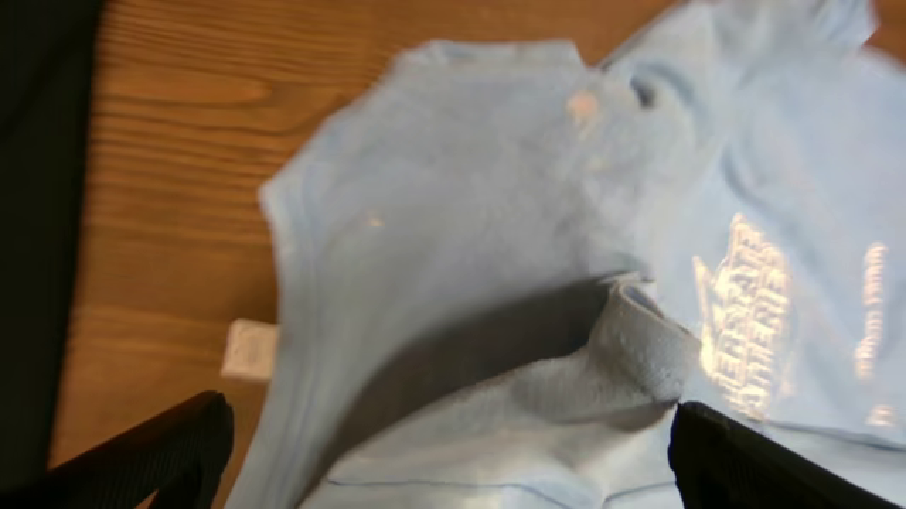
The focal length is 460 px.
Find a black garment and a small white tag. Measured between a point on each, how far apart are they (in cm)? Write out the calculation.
Black garment: at (48, 27), depth: about 21.7 cm
Small white tag: at (249, 355), depth: about 22.7 cm
Offset across the image: about 18.3 cm
Depth offset = 22.7 - 21.7 = 1.0 cm
Total distance = sqrt(offset across the image^2 + depth offset^2) = sqrt(18.3^2 + 1.0^2) = 18.3 cm
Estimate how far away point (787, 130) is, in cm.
24.8
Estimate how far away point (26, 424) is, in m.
0.215
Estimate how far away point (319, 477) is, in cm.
22.7
